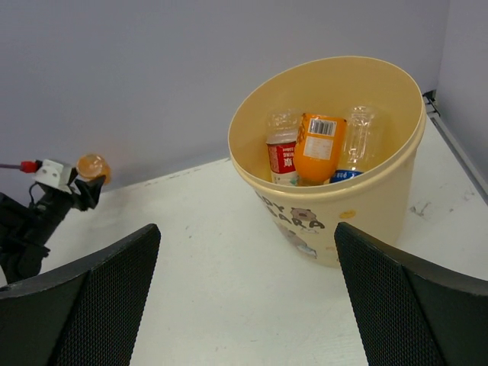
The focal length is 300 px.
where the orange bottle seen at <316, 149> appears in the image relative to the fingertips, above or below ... Above.
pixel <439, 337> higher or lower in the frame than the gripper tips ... Lower.
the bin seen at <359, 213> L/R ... Right.
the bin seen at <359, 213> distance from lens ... 34.1 cm.
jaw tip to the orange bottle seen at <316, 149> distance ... 27.0 cm.
